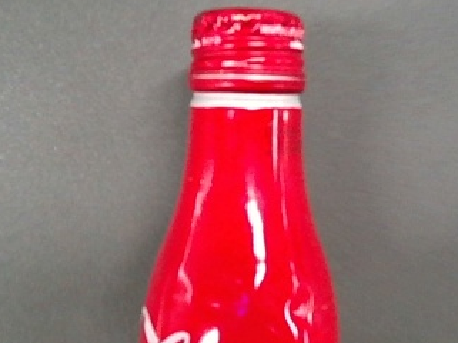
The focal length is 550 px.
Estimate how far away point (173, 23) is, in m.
0.166
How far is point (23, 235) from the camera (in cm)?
17.3
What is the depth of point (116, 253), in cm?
17.6
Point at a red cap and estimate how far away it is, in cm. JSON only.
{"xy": [248, 47], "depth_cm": 12.1}
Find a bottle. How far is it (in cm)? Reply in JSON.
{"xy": [240, 289], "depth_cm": 12.3}
